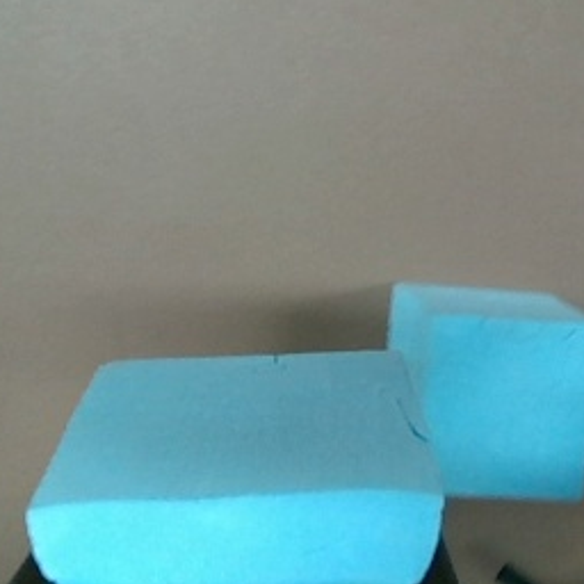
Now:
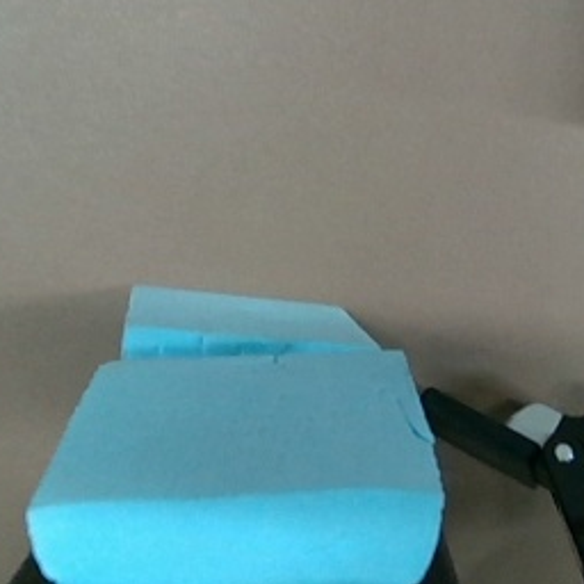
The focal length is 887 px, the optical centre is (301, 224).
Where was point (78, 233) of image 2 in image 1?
[349, 245]
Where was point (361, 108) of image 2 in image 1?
[560, 142]
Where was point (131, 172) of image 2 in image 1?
[387, 197]
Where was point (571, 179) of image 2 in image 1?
out of view
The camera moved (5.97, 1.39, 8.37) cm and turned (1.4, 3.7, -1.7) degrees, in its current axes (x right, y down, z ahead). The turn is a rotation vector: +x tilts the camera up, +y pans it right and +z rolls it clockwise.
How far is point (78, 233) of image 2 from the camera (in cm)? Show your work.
In image 1: (349, 245)
Lens distortion: small
Corrected for the turn = (349, 245) rotated by (-1.4, -3.7, 1.7) degrees = (291, 267)
Parallax in x = 291 - 78 = 213 px
Pixels from centre = 291 - 301 = -10 px
Depth = (focal length * move right - pixels from centre * move ahead) / parallax = (887 * 5.97 - (-10) * 8.37) / 213 = (5295.39 - (-83.7)) / 213 = 5379.09 / 213 = 25.3 cm
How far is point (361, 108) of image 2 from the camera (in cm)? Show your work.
In image 1: (560, 142)
Lens distortion: small
Corrected for the turn = (560, 142) rotated by (-1.4, -3.7, 1.7) degrees = (500, 172)
Parallax in x = 500 - 361 = 139 px
Pixels from centre = 500 - 301 = 199 px
Depth = (focal length * move right - pixels from centre * move ahead) / parallax = (887 * 5.97 - 199 * 8.37) / 139 = (5295.39 - 1665.63) / 139 = 3629.76 / 139 = 26.1 cm
